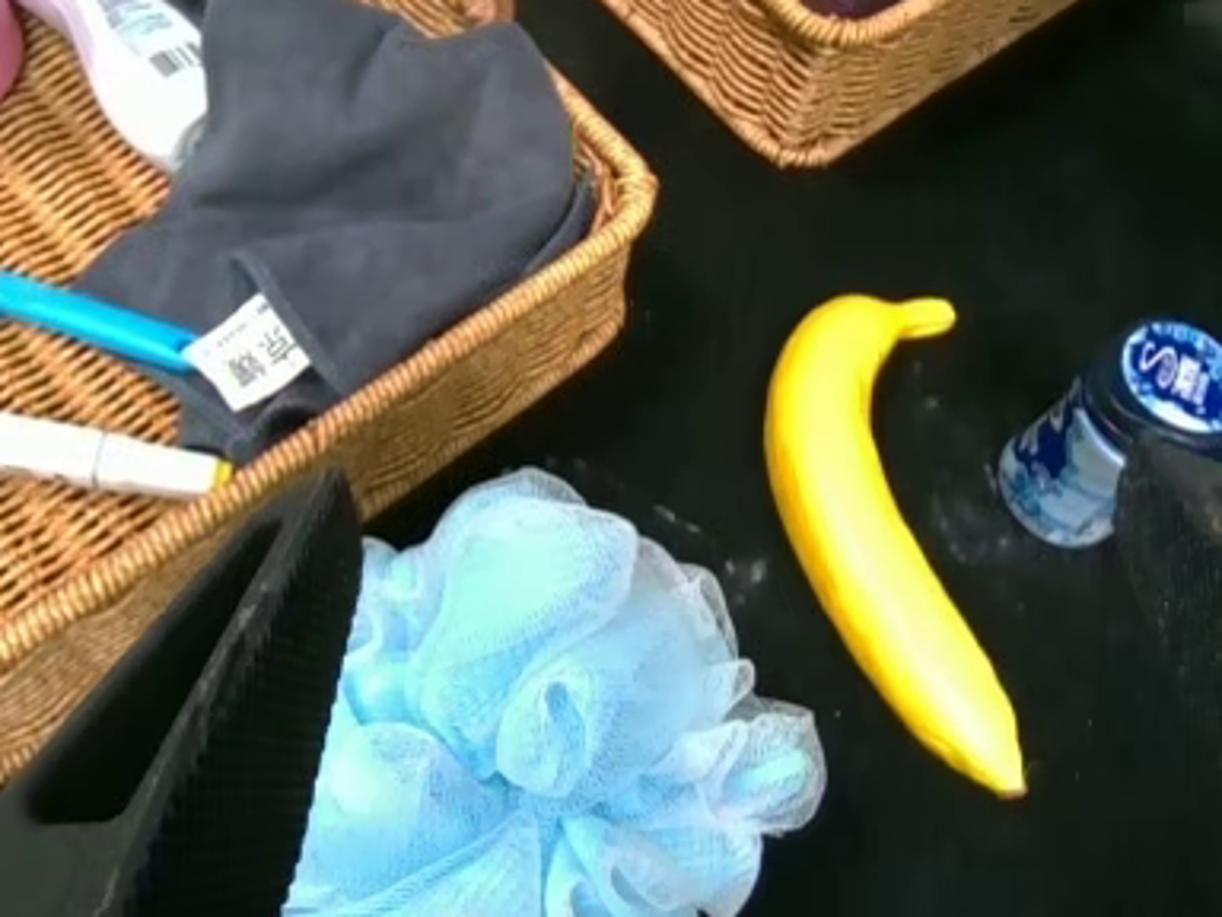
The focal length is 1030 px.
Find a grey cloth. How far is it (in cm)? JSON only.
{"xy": [380, 192], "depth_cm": 32.9}
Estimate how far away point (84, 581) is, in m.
0.25
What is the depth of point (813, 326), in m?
0.37
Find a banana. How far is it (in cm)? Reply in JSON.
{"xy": [911, 641], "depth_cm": 32.2}
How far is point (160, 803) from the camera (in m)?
0.07
